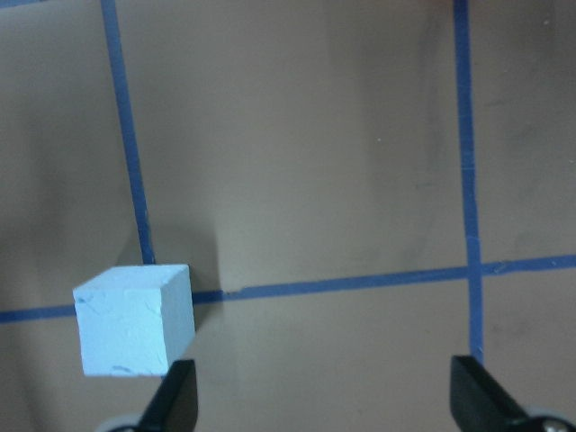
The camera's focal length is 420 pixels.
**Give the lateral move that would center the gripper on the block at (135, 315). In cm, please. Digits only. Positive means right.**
-11.1

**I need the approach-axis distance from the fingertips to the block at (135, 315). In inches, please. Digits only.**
4.2

